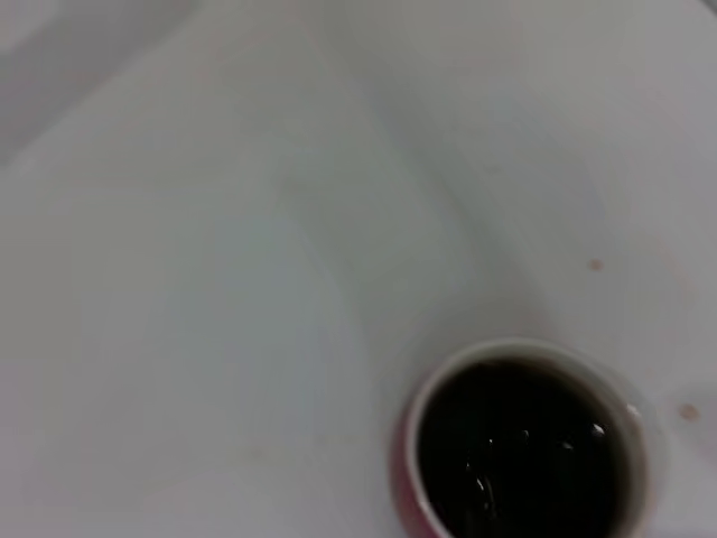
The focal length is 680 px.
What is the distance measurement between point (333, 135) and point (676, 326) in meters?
0.193

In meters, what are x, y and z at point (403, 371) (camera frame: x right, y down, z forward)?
(0.017, 0.047, 0.314)

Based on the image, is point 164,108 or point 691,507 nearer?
point 691,507

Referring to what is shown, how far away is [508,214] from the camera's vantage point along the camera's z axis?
0.340m

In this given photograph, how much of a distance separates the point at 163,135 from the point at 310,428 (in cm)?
17.6

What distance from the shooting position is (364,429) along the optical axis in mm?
306

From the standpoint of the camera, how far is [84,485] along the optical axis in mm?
302

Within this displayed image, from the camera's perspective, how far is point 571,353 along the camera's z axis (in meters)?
0.306

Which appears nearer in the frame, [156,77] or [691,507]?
[691,507]

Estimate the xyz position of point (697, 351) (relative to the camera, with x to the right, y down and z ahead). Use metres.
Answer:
(0.151, 0.037, 0.313)

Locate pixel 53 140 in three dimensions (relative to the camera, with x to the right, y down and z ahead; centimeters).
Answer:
(-16.7, -6.9, 36.6)

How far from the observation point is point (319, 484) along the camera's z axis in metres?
0.299

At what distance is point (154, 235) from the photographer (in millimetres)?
344

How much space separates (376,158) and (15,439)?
0.218 meters

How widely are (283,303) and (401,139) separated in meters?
0.107

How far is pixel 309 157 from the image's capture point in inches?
14.01

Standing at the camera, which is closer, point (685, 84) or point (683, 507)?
point (683, 507)

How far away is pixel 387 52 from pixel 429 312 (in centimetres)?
15.1

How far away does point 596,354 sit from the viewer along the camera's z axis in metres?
0.314

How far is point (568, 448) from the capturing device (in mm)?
284

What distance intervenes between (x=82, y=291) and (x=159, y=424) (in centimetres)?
7.9
